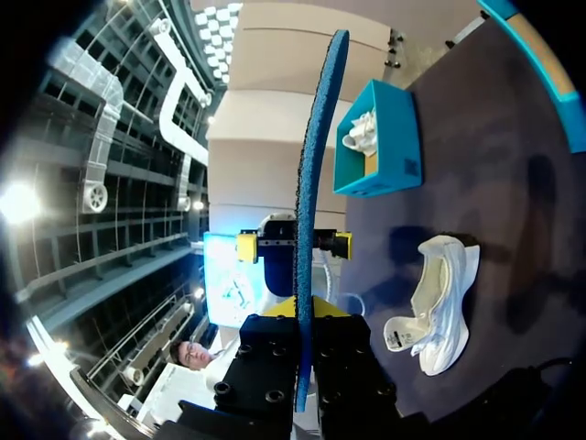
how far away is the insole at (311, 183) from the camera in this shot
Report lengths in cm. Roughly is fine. The insole at (311, 183) lies at roughly 7 cm from the camera.
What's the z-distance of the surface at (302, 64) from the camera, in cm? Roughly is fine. The camera depth at the surface at (302, 64) is 156 cm.
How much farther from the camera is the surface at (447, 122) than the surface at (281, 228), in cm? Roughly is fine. The camera's distance to the surface at (447, 122) is greater than its distance to the surface at (281, 228) by 5 cm.
